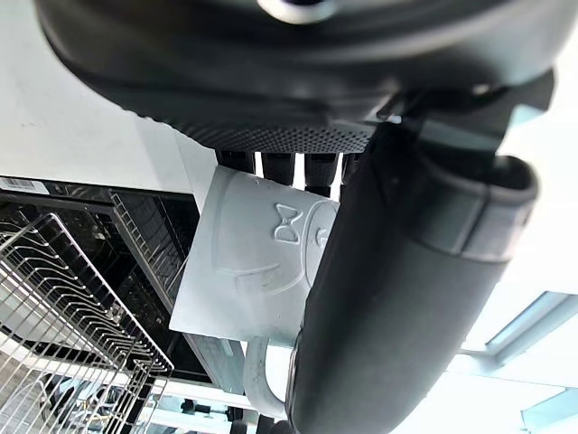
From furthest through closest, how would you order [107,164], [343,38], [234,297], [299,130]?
1. [107,164]
2. [234,297]
3. [299,130]
4. [343,38]

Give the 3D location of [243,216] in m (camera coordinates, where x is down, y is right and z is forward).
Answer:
(-0.006, -0.022, 0.104)

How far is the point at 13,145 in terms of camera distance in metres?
0.24

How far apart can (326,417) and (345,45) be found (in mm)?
77

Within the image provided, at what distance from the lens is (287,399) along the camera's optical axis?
81 millimetres

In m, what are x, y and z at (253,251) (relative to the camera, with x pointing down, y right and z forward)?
(0.008, -0.018, 0.101)

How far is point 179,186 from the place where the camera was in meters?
0.24

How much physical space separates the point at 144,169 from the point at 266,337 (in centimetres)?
20.7

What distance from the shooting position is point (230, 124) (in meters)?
0.07

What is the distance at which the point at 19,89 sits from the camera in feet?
0.65

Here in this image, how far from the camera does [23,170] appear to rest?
0.26 metres

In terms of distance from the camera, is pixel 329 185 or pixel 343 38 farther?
pixel 329 185

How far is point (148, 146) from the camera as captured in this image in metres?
0.22

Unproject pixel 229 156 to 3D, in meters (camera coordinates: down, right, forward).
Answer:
(-0.035, -0.034, 0.127)

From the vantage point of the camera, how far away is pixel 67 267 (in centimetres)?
39.1

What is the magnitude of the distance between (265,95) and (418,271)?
39 mm

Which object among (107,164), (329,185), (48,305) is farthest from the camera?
(48,305)

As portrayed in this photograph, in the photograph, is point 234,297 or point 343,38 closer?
point 343,38

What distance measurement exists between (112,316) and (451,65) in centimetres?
60.0

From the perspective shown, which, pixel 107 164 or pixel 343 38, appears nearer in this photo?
pixel 343 38

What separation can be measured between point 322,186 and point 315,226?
0.04 m

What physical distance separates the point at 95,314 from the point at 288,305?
1.743 ft

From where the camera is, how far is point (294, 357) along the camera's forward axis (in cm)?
7.6
